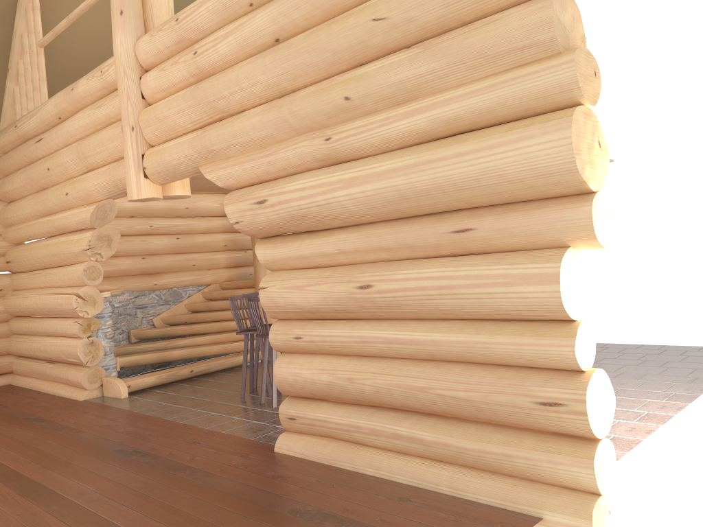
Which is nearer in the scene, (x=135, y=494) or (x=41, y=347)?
(x=135, y=494)

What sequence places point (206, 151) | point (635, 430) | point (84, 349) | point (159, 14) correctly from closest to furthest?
1. point (635, 430)
2. point (206, 151)
3. point (159, 14)
4. point (84, 349)

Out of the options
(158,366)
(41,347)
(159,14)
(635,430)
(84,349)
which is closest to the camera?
(635,430)

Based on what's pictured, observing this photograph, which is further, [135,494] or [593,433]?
[135,494]

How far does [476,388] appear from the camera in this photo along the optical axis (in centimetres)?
405

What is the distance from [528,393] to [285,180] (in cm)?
277

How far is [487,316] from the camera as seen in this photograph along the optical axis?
13.3 ft

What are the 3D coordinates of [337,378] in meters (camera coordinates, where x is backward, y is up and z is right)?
(-4.96, -0.94, -0.11)

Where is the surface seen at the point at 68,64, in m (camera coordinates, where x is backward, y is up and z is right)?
(-10.88, 3.56, -5.06)

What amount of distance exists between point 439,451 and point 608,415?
1.19 m

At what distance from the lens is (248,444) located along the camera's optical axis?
5.79 metres

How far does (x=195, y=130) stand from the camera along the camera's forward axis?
6.56 meters

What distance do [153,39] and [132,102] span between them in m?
0.78

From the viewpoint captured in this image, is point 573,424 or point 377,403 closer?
point 573,424

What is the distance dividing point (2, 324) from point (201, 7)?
24.9 feet

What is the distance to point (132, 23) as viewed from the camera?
7.10 m

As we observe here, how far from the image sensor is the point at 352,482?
4.59 meters

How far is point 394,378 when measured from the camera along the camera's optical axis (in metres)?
4.55

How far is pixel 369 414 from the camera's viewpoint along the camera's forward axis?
4850 millimetres

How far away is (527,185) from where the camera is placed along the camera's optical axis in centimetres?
375

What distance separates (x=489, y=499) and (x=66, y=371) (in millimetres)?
7321

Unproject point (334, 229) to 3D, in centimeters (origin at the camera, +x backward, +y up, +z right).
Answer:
(-518, 29, -14)

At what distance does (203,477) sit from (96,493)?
0.83 meters
